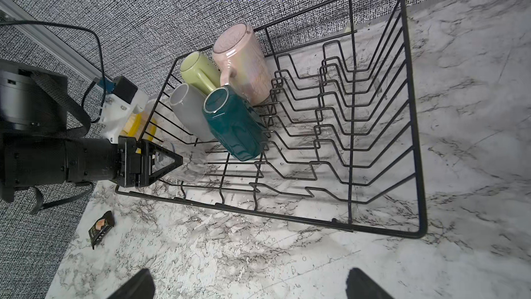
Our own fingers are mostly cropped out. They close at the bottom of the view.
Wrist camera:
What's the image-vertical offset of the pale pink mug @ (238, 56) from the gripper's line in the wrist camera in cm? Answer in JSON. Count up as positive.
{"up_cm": 10.0}
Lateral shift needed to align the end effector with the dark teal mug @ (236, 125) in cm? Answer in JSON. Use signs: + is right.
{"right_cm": -2.2}
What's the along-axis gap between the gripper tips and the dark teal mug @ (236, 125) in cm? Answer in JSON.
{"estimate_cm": 22.5}
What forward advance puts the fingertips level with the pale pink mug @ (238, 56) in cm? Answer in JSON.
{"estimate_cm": 30.8}
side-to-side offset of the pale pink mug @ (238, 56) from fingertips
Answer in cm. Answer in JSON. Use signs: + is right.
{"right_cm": -2.2}
